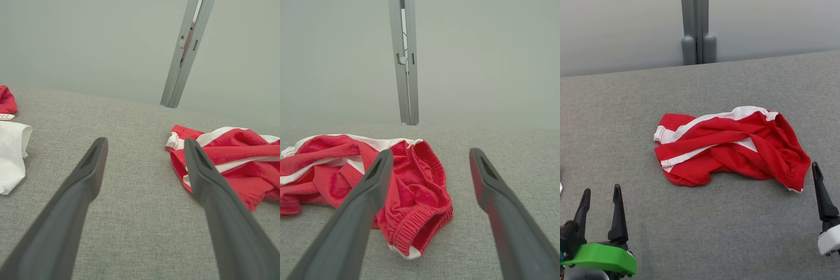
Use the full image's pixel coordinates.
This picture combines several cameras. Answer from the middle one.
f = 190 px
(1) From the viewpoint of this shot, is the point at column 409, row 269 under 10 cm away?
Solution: no
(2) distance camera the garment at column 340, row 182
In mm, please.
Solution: Depth: 223 mm.
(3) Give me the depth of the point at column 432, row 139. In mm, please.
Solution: About 394 mm from the camera.
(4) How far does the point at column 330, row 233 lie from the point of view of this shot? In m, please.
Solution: It's 0.062 m away.
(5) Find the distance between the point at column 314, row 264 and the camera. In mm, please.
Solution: 53 mm or so.
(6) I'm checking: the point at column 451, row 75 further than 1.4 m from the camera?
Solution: no
